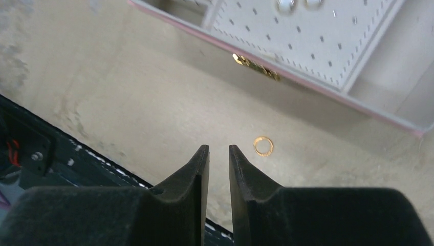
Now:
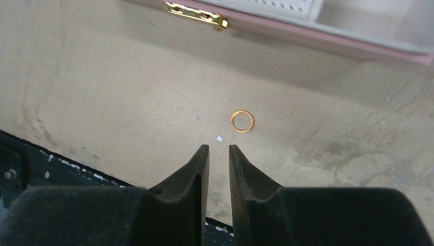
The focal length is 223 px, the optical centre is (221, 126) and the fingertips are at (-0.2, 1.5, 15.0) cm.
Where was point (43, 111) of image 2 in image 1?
[82, 105]
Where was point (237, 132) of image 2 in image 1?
[257, 154]
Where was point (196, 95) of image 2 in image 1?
[228, 117]
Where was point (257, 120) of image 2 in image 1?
[276, 147]
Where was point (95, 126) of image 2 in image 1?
[129, 127]
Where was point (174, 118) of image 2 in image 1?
[204, 133]
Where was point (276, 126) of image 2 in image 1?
[291, 155]
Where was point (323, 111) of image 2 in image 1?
[332, 149]
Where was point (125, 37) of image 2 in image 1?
[176, 58]
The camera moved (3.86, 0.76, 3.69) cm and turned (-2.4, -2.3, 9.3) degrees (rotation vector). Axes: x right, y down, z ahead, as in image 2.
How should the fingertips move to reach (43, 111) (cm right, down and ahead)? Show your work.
Match in image 1: (82, 105)
Lens distortion: small
Corrected for the turn = (82, 105) rotated by (2.4, 2.3, -9.3) degrees = (91, 118)
Shift in x = 91 - 43 = 48 px
Pixels from centre = 91 - 221 = -130 px
Depth = (focal length * move right - pixels from centre * move ahead) / shift = (223 * 3.86 - (-130) * 3.69) / 48 = (860.78 - (-479.7)) / 48 = 1340.48 / 48 = 27.9 cm
Right of the camera ~ -22.6 cm
Down from the camera ~ -1.9 cm
From the fingertips = (right, down, depth) - fingertips = (-22.6, -1.9, 27.9) - (-0.2, 1.5, 15.0) = (-22.4, -3.4, 12.9) cm
Would closing now pinch that exact spot? no
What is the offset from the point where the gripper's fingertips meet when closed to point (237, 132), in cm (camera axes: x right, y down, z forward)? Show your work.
Match in image 1: (257, 154)
Lens distortion: small
Corrected for the turn = (257, 154) rotated by (2.4, 2.3, -9.3) degrees = (269, 138)
Shift in x = 269 - 237 = 32 px
Pixels from centre = 269 - 221 = 48 px
Depth = (focal length * move right - pixels from centre * move ahead) / shift = (223 * 3.86 - 48 * 3.69) / 32 = (860.78 - 177.12) / 32 = 683.66 / 32 = 21.4 cm
Right of the camera = (x - centre x) * depth / focal length = (237 - 221) * 21.4 / 223 = 1.5 cm
Down from the camera = (y - centre y) * depth / focal length = (132 - 126) * 21.4 / 223 = 0.6 cm
From the fingertips = (right, down, depth) - fingertips = (1.5, 0.6, 21.4) - (-0.2, 1.5, 15.0) = (1.7, -0.9, 6.4) cm
Would closing now pinch that exact spot? no
